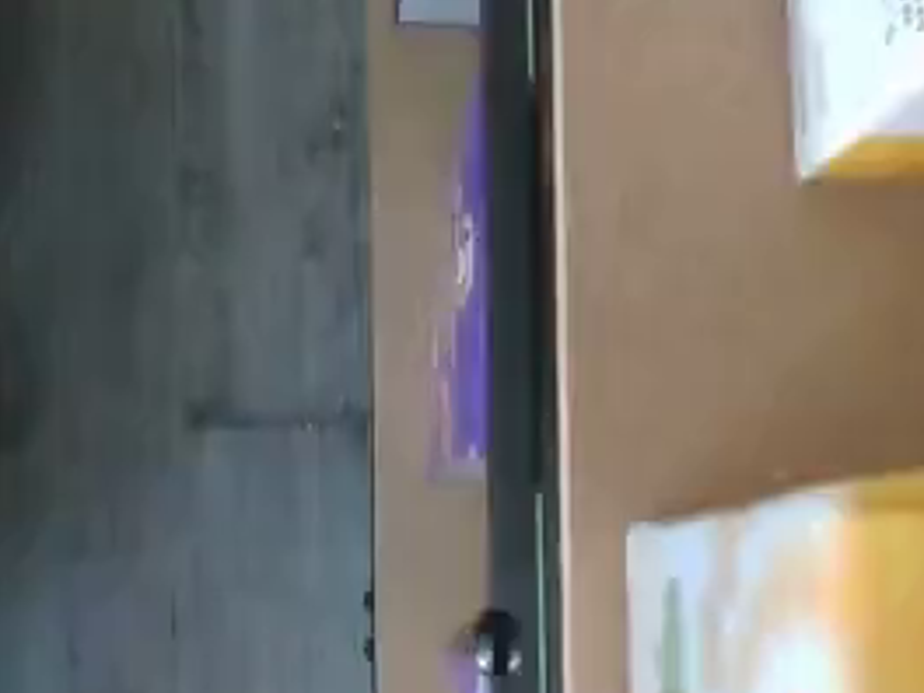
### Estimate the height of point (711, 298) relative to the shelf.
0.0 cm

